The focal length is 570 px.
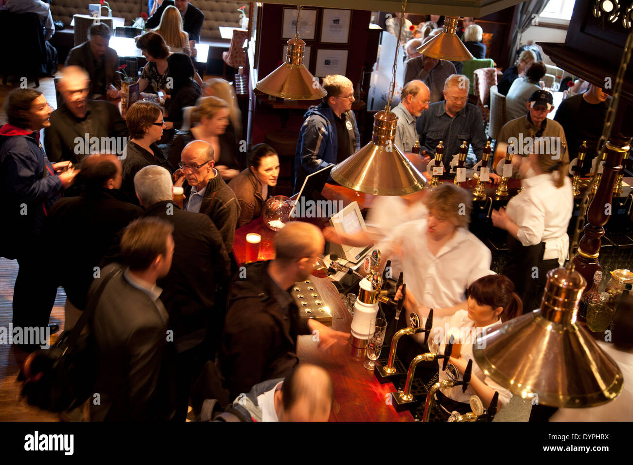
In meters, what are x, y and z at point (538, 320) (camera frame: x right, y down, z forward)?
(0.52, 0.20, 1.31)

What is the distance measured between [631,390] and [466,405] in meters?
0.69

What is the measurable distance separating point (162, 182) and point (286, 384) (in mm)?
1673

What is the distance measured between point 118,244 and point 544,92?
4.20m

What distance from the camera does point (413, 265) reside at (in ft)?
11.3

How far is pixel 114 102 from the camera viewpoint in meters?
5.68

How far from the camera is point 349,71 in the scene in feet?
23.4

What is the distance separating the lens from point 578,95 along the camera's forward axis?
5.94 meters

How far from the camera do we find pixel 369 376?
9.20 feet

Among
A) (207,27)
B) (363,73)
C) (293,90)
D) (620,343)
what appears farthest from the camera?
(207,27)

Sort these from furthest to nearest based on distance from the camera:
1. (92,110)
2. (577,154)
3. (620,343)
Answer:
(577,154), (92,110), (620,343)

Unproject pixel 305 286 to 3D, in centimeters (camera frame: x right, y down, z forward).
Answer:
(-7, 33, 345)

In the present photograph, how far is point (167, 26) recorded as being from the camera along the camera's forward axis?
704cm

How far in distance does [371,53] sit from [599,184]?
4141 mm

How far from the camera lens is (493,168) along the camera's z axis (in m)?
5.34

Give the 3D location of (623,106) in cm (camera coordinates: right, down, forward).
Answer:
(188, -77, 347)

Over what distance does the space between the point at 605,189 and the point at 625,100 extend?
684 mm

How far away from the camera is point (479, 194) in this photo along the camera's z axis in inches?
199

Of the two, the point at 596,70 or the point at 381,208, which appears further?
the point at 381,208

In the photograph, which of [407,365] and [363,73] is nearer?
[407,365]

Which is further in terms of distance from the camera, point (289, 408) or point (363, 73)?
point (363, 73)

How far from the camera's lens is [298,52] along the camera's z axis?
3.41 m

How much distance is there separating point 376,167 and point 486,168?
3.19 m
